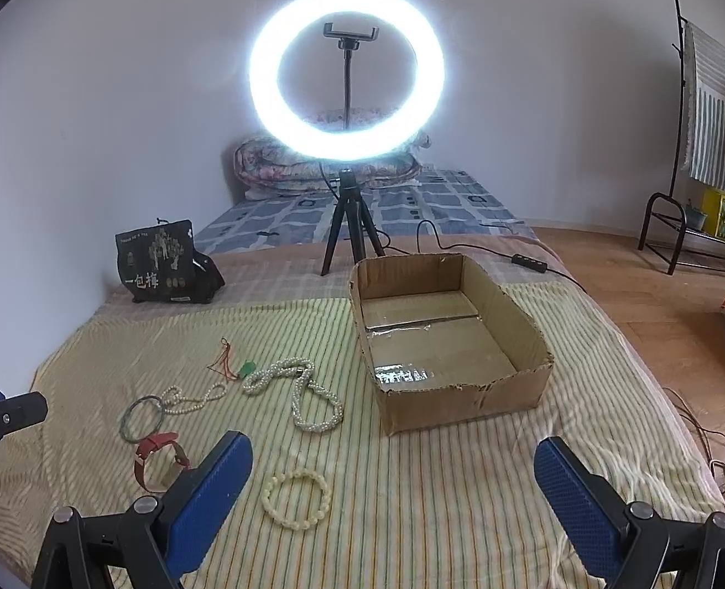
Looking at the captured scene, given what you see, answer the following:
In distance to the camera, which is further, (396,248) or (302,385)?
(396,248)

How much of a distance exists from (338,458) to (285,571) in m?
0.115

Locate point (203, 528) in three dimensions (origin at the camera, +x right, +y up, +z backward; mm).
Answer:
(-42, -57, -64)

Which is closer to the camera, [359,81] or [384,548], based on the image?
[384,548]

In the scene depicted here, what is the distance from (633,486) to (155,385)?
552 mm

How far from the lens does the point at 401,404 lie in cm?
26.0

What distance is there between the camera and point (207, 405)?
1.133 ft

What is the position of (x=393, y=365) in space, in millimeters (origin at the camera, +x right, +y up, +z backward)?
(34, -79, -370)

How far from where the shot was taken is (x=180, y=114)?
88.2 centimetres

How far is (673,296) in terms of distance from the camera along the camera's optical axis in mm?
1062

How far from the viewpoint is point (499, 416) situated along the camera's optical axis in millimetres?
297

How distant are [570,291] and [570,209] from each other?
159.1 cm

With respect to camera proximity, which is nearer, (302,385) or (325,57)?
(302,385)

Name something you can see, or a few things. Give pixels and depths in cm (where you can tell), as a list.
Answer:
- tripod [347,89]: 41.1 cm
- clothes rack [719,116]
- empty cardboard box [515,390]: 27.0 cm
- cream bead bracelet [296,501]

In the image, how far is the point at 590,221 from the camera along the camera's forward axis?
1.705 meters

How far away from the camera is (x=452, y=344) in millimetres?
394

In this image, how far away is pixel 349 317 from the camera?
0.472 m

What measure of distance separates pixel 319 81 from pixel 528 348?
1669mm
